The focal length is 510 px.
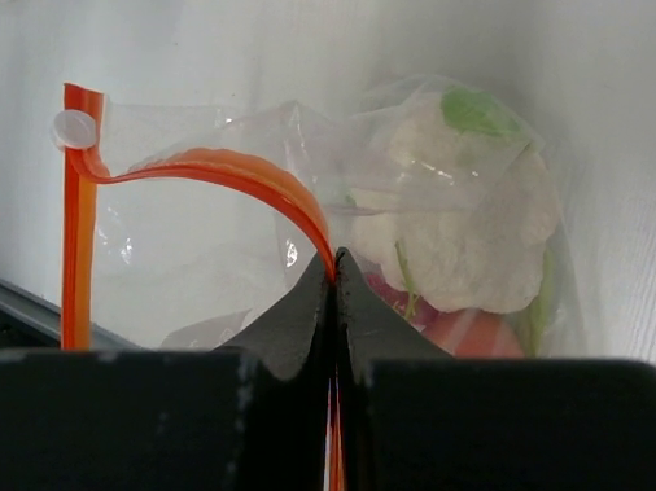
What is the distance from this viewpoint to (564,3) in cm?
27.1

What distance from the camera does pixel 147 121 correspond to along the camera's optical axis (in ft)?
1.40

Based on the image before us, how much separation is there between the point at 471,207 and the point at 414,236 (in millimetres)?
36

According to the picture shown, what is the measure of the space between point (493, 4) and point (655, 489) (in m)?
0.31

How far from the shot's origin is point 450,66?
12.01 inches

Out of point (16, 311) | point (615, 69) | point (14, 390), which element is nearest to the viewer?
point (14, 390)

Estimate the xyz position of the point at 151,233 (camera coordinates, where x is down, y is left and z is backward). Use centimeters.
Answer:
(-1.1, 15.5, -44.6)

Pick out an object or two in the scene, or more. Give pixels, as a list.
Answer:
- red-orange zipper strip (226, 178)

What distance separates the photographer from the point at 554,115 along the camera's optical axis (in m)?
0.28

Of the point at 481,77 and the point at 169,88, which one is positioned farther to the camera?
the point at 169,88

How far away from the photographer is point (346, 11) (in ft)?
1.08

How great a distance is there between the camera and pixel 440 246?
28.3cm

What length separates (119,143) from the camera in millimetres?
436

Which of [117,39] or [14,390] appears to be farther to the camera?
[117,39]

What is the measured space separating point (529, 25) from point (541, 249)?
5.05 inches

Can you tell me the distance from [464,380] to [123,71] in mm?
468

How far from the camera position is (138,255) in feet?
1.50

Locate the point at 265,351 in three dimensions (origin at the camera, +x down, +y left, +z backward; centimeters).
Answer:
(1.7, 1.0, -8.3)
